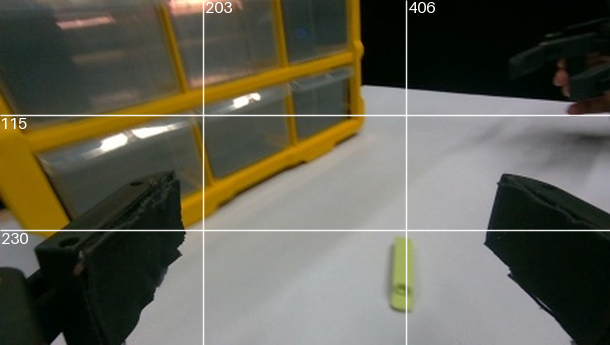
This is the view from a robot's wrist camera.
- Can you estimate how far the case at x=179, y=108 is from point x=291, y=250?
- Approx. 0.158 m.
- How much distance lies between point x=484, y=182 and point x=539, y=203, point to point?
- Approx. 0.282 m.
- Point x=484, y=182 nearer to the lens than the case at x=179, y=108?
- No.
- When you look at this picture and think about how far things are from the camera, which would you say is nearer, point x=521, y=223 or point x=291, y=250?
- Point x=521, y=223.
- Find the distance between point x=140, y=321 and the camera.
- Approx. 0.210 m.
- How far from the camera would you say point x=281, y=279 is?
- Approx. 0.233 m.
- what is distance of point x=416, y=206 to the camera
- Approx. 0.299 m.
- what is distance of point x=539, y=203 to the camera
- Approx. 0.074 m.
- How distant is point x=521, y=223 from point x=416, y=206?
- Approx. 0.226 m.
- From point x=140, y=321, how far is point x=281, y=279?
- Approx. 0.099 m.
